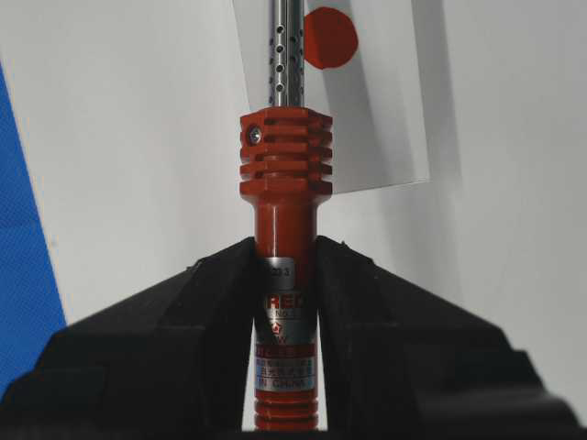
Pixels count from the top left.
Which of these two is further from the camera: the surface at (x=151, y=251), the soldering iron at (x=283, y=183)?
surface at (x=151, y=251)
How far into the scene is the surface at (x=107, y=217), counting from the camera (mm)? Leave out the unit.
218
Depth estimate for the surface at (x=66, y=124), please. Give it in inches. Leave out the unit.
8.3
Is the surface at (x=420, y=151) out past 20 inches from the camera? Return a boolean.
False
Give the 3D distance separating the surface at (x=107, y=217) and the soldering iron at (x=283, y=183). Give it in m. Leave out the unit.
0.096
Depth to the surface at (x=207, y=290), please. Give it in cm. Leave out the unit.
10.6
